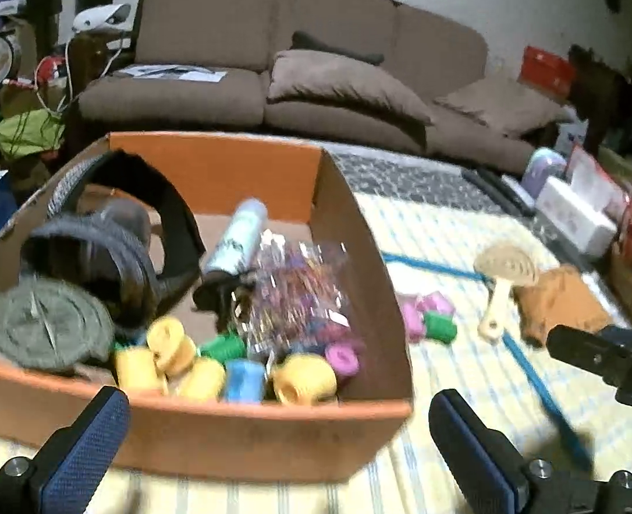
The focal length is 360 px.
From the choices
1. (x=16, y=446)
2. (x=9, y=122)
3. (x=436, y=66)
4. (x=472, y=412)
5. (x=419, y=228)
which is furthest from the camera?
(x=436, y=66)

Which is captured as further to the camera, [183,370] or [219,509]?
[183,370]

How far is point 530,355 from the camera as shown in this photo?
32.0 cm

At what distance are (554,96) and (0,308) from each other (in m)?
2.571

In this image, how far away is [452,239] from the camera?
0.478 m

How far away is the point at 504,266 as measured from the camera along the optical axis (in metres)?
0.406

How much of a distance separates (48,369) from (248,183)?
0.284 metres

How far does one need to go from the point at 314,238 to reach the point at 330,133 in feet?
2.621

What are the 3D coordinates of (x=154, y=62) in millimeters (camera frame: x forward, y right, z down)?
(1305, -679, -876)

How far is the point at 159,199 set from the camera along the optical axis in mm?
319

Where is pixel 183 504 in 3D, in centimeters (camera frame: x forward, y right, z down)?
(15.6, -7.2, 13.8)

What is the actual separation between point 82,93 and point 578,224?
1.340m

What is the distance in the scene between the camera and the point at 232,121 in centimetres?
102.7

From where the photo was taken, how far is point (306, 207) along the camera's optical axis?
0.403 metres

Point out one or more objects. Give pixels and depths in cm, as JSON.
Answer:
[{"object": "glittery bag", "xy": [298, 290], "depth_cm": 24.9}, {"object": "orange cardboard box", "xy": [188, 430], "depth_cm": 12.8}, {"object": "brown sofa", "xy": [282, 63], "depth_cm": 104.6}, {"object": "grey round disc", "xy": [43, 326], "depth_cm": 15.2}, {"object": "spray bottle", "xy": [234, 238], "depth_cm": 30.6}, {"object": "wooden brush", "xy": [503, 271], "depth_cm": 39.6}]

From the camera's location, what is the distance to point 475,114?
1.455m

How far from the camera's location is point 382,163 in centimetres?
66.2

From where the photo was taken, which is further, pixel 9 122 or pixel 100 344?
pixel 9 122
